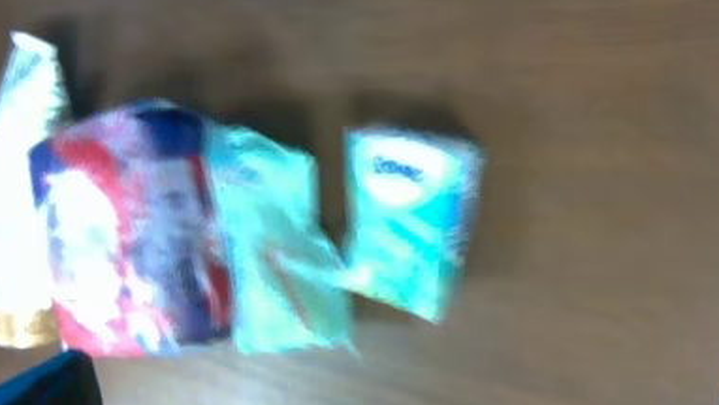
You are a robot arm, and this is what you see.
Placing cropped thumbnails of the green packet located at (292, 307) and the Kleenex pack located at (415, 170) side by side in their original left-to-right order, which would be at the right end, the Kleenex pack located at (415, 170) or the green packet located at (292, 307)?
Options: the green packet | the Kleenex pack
the Kleenex pack
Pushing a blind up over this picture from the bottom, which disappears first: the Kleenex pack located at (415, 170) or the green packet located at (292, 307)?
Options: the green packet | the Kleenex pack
the green packet
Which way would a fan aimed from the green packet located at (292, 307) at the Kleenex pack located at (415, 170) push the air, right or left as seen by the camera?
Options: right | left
right
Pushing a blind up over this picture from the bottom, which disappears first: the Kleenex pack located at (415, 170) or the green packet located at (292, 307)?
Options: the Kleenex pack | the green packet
the green packet
